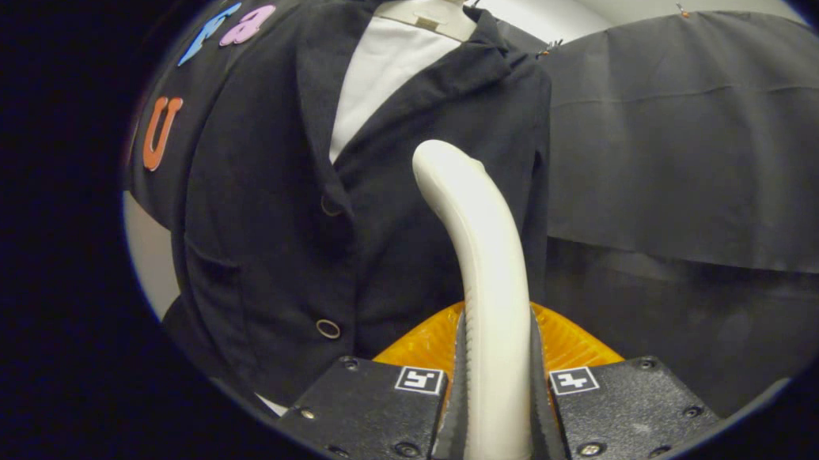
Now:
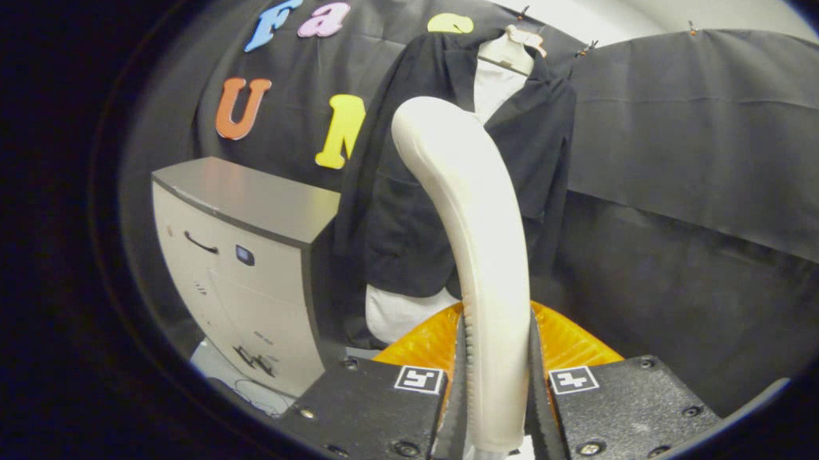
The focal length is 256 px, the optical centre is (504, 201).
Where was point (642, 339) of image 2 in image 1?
hidden
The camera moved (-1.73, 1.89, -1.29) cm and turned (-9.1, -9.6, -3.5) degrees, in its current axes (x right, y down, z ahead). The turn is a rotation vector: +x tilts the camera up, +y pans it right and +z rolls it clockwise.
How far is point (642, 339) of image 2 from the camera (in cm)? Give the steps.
Match in image 1: hidden, so can't triangulate
Depth by eye ≈ 38.0 cm
